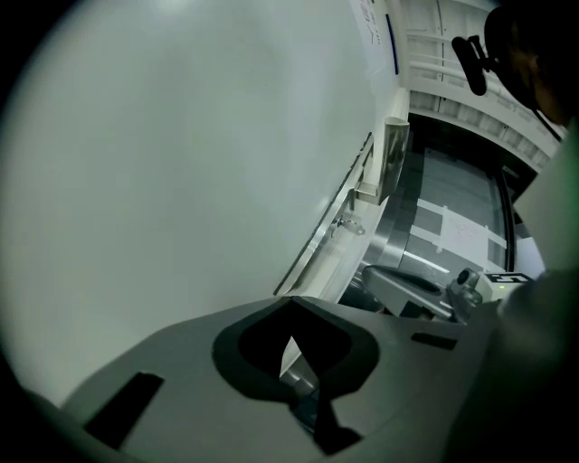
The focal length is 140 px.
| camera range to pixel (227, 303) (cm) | 10.4 |
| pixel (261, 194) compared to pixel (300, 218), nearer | pixel (261, 194) |
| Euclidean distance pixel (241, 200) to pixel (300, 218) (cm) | 7.4 |
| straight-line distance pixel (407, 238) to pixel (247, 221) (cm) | 73.2 |
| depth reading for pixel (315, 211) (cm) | 16.0 |
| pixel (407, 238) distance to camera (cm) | 52.4 |
